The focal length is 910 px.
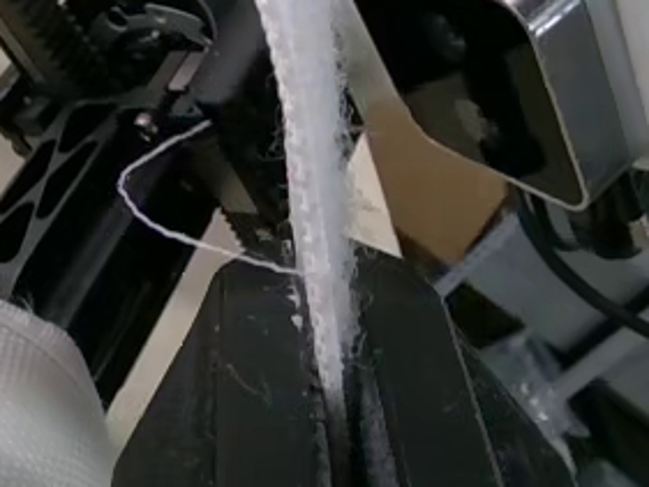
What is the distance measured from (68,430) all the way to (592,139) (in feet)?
0.246

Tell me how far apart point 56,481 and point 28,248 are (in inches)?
1.63

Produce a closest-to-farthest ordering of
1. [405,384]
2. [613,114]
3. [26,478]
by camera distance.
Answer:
[405,384]
[26,478]
[613,114]

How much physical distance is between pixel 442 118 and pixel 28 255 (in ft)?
0.210

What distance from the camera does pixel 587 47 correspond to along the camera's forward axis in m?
0.114

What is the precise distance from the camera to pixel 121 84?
0.496 ft

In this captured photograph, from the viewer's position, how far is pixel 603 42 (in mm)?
115

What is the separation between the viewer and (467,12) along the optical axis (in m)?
0.114

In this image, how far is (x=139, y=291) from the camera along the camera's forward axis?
13.8 cm

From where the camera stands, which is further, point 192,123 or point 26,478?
point 192,123

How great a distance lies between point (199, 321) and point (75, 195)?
59 mm

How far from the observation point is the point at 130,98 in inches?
5.76

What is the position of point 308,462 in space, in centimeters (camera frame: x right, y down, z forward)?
(-0.1, 1.5, 6.3)

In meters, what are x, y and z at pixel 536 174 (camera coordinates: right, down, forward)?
(0.029, -0.010, 0.131)

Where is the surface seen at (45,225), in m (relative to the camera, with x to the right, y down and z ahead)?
(-0.040, -0.003, 0.128)

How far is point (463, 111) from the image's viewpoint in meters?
0.134

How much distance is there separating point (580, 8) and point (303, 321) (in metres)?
0.059

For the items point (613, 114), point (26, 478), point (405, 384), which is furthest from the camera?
point (613, 114)

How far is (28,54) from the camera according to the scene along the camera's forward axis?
14.3 cm

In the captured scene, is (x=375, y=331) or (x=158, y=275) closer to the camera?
(x=375, y=331)

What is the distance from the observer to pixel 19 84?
15.0 cm

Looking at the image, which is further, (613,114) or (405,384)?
(613,114)
